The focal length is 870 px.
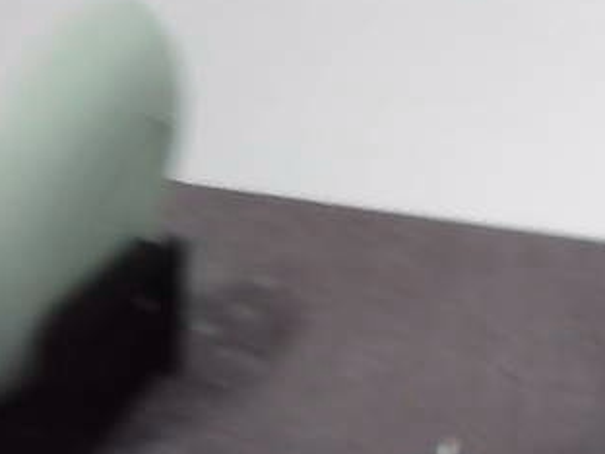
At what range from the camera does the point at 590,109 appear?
2.325 ft

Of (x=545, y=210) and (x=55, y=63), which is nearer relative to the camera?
(x=55, y=63)

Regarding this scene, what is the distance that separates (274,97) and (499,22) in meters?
0.199

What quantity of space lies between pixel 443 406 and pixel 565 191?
0.329 meters

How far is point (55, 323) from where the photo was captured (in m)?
0.372

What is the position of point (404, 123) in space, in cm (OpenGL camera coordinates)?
(8.6, 8.8, -75.0)

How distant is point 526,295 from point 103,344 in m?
0.326

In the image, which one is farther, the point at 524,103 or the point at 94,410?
the point at 524,103

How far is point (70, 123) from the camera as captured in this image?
0.345m

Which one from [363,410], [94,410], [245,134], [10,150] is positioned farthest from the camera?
[245,134]

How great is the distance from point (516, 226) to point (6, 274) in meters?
0.510

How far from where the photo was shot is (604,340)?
559 millimetres

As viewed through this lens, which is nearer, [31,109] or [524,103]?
[31,109]

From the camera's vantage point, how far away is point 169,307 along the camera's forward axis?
0.483 meters

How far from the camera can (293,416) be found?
17.95 inches

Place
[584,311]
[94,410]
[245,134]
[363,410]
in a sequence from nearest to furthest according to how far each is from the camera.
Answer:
[94,410] → [363,410] → [584,311] → [245,134]

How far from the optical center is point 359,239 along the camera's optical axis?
0.708 meters

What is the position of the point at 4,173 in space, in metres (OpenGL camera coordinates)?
(-0.101, 0.017, -0.327)

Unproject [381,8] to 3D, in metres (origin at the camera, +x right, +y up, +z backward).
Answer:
(0.065, 0.176, -0.727)

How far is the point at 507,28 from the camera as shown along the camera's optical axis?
706mm

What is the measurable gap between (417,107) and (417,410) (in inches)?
13.51

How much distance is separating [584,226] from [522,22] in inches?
7.08

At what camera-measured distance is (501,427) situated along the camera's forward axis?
1.485 ft
